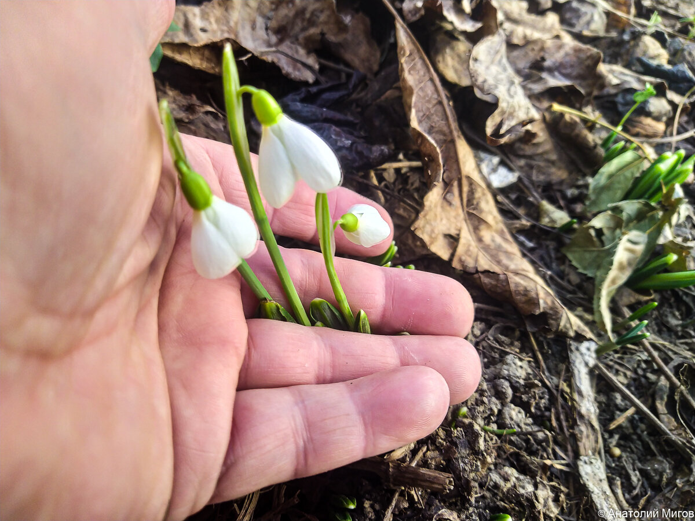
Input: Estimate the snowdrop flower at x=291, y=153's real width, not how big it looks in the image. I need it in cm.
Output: Looks like 1.4cm.
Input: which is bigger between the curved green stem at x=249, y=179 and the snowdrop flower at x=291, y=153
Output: The curved green stem, in real size.
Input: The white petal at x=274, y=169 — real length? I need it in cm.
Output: Around 1.6cm, longest side.
